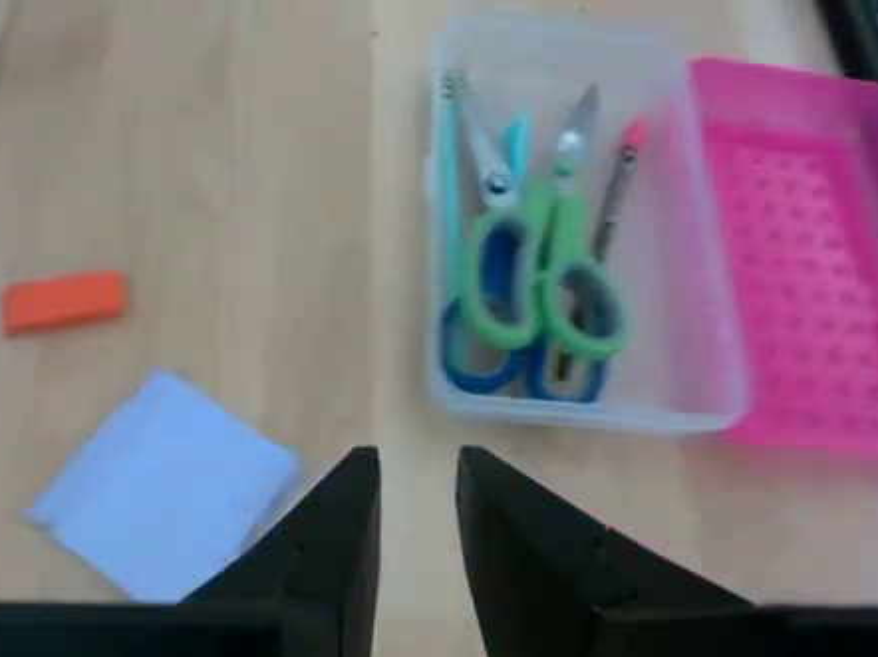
Q1. Horizontally in the photo, is the path from the green scissors to the orange-red eraser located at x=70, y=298 to the right or to the left?
A1. Left.

Q2. Versus the blue notepad, is the green scissors further right or further left in the image?
A2. Right.

Q3. Which way, up or down in the image, would the green scissors have to slide to end up at the blue notepad?
A3. Down.

